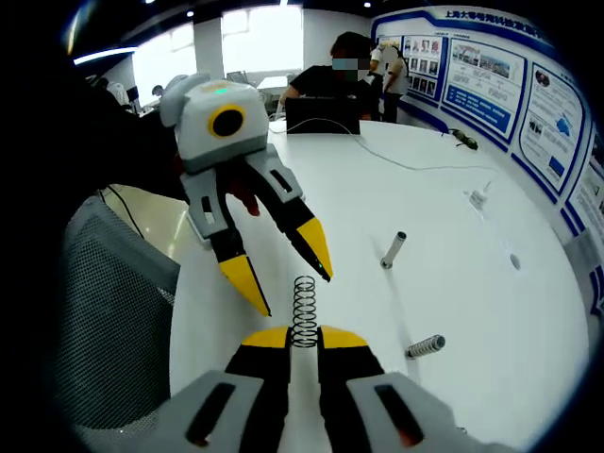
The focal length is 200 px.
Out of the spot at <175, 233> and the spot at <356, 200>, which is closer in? spot at <356, 200>
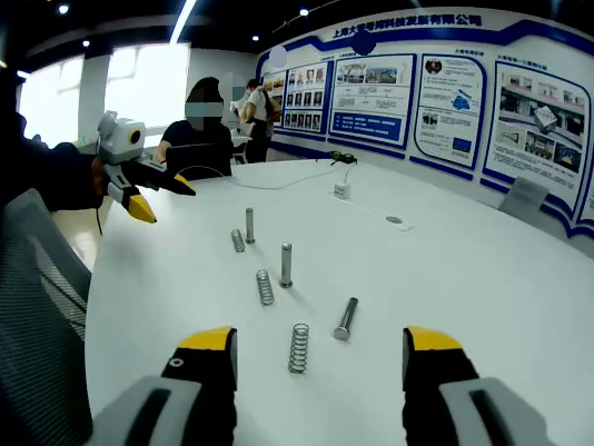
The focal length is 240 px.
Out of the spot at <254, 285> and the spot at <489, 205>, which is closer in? spot at <254, 285>
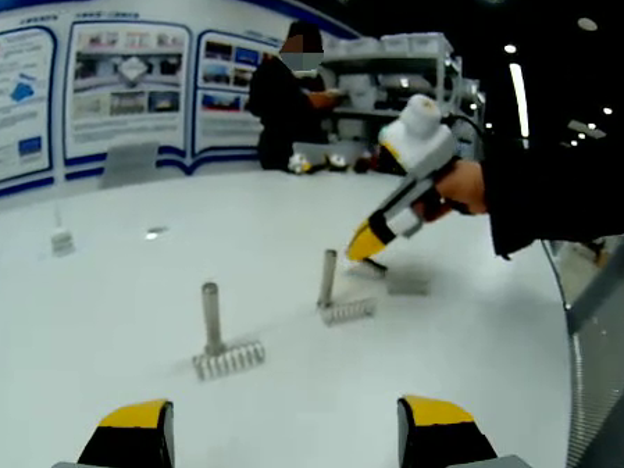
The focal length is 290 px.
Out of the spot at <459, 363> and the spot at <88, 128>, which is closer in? spot at <459, 363>
